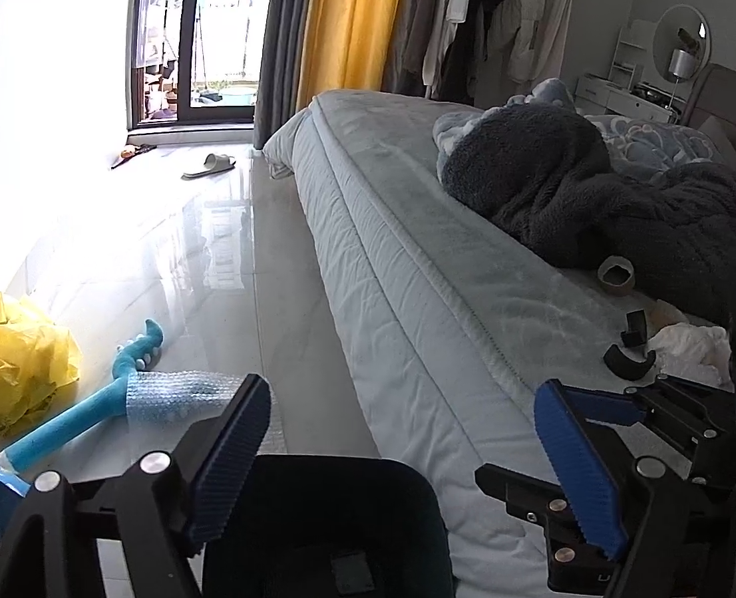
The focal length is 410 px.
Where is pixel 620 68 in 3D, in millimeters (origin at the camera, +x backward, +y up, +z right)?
(-2019, 1526, 1662)

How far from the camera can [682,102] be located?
5.330 feet

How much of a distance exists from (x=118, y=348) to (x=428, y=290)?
2.496 ft

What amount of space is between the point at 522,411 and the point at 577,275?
241 mm

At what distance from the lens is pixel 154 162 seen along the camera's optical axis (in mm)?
1668

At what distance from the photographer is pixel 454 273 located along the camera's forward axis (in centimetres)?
42.4

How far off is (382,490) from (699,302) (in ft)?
1.521

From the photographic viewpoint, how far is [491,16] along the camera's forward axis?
1630mm

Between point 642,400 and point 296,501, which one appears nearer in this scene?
point 642,400

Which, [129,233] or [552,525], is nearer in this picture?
[552,525]

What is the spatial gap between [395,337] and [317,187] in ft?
1.682

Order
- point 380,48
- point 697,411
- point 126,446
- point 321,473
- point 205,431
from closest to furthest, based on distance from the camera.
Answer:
point 205,431, point 697,411, point 321,473, point 126,446, point 380,48

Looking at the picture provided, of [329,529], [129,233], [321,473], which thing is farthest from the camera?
[129,233]

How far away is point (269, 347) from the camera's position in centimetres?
90.0

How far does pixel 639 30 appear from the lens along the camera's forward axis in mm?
1803

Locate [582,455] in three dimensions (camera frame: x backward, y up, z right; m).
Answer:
(-0.083, -0.039, 0.050)

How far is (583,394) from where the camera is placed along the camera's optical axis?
0.207 meters

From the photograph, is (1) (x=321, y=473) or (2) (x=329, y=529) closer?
(1) (x=321, y=473)

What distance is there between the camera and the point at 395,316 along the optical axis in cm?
46.8

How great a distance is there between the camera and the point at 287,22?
4.963ft

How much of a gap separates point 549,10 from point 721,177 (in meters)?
1.751

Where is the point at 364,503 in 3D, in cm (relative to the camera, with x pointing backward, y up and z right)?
(-44.1, -24.2, -0.8)

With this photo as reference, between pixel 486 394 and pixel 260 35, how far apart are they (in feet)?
7.294
